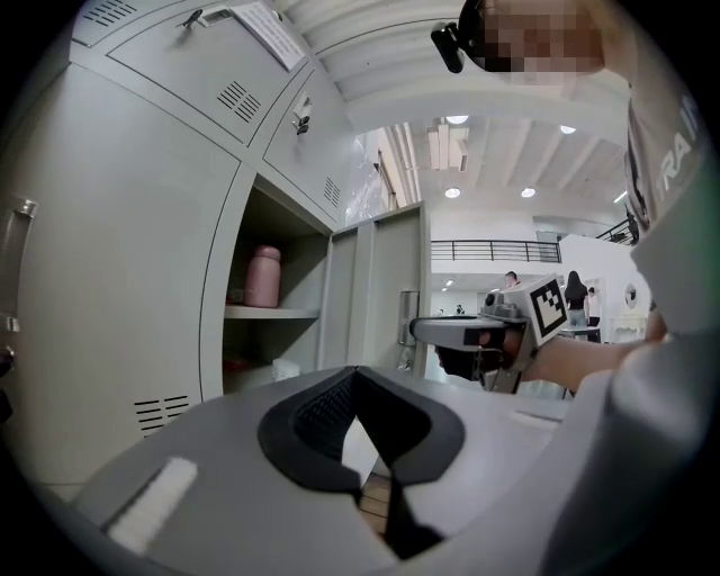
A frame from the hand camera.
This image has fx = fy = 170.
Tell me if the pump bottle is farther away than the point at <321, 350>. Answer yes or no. This photo doesn't show any pump bottle.
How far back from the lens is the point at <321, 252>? Close to 46.5 centimetres.
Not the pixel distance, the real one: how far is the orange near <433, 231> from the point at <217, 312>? I can't find the orange in this picture.
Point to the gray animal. I don't see any gray animal in this image.
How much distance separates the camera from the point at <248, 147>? It's roughly 19.0 centimetres from the lens.
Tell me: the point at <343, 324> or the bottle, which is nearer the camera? The bottle, it seems.
